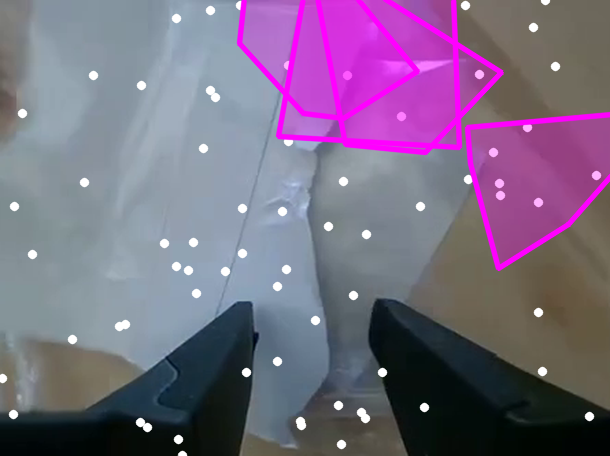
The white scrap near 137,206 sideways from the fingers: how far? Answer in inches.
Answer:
2.2 to the left
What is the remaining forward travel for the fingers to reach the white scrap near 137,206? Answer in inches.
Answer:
1.5
